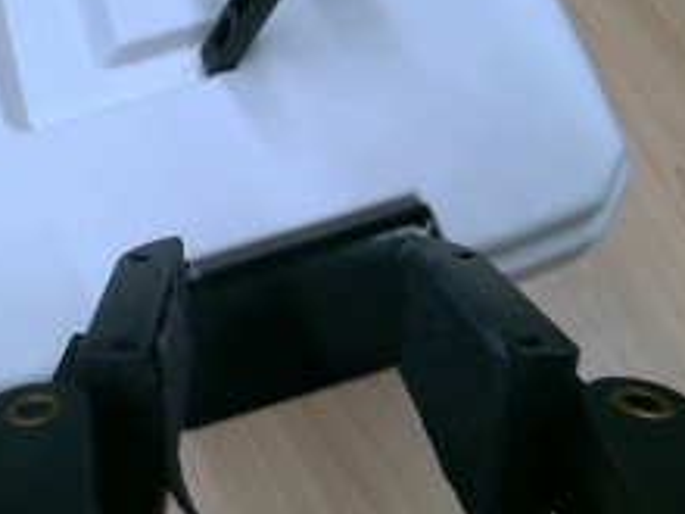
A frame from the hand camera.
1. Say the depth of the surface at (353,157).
167 millimeters.
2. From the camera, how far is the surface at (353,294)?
138 millimeters.
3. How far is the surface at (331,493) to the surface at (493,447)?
212 millimeters.
